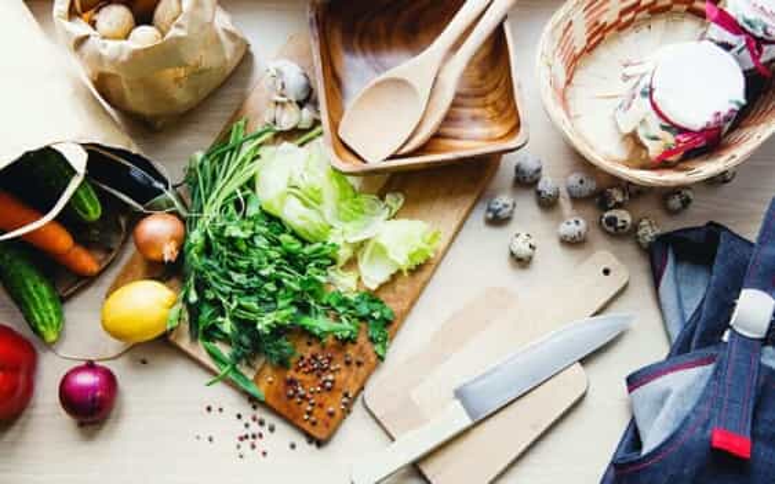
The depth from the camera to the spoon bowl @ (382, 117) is 4.7 ft.
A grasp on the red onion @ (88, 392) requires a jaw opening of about 0.2 ft.
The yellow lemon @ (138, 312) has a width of 0.2 ft.
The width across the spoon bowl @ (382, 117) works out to 0.2 ft.
